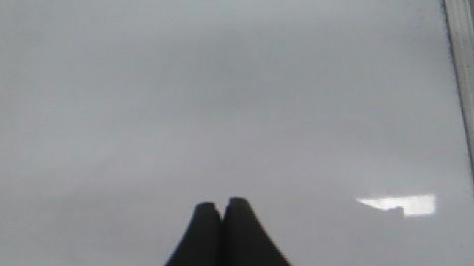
Query: For the whiteboard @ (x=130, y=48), give the up-or-down offset from the gripper's boresight in the wrist image. (Unit: cm)
Result: Up 1.3 cm.
Query: find the forward offset of the whiteboard from the fingertips along the tool axis
(Unit: cm)
Result: 12.9 cm.
Query: Need the left-right offset of the whiteboard wrt the fingertips. (Unit: cm)
Result: Left 4.2 cm.
